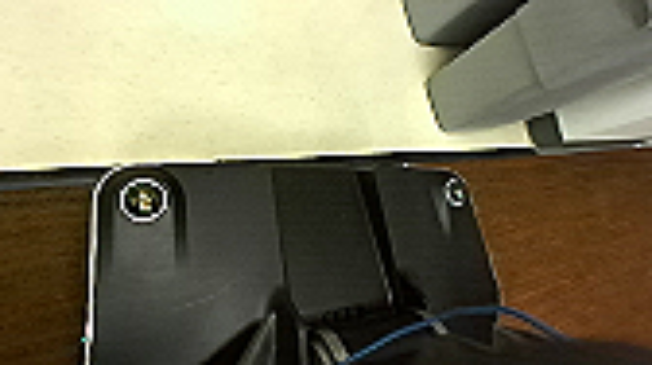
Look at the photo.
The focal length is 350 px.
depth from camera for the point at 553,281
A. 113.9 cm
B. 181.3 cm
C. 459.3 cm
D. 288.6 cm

A

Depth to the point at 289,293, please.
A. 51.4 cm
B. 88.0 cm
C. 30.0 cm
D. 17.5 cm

A

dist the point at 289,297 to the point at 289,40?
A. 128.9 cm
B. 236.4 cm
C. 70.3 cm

C

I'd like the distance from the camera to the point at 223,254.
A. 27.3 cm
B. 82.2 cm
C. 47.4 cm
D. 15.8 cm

C

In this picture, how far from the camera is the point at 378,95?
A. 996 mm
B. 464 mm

A

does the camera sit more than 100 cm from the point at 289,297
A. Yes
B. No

B

